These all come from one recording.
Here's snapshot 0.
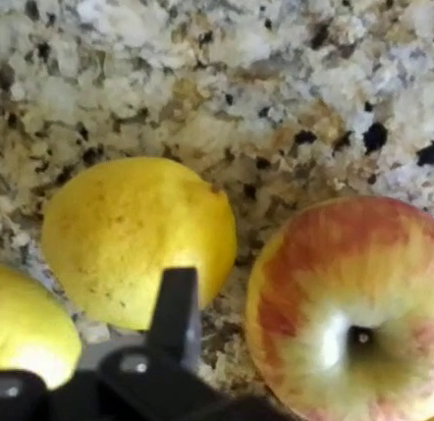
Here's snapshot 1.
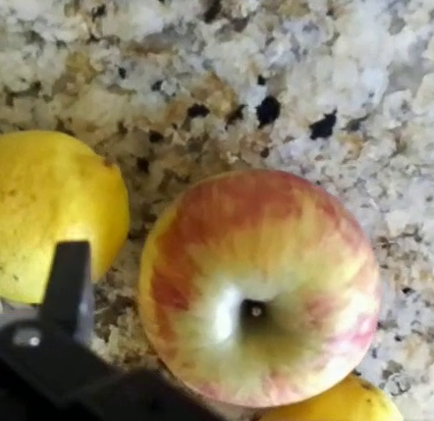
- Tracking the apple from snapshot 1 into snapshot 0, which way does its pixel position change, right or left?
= right
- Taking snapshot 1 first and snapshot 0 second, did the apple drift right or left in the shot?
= right
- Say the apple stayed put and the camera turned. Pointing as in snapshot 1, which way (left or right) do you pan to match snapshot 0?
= left
